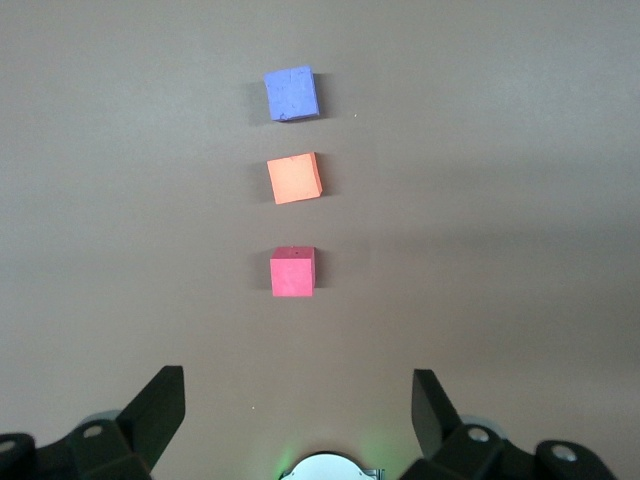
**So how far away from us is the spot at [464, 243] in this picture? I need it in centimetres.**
59.9cm

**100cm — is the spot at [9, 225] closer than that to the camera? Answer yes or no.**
yes

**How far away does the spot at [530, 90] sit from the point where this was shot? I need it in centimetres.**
53.6cm

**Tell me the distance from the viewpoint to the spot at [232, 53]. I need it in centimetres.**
53.9cm

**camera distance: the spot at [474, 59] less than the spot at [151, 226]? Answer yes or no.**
yes

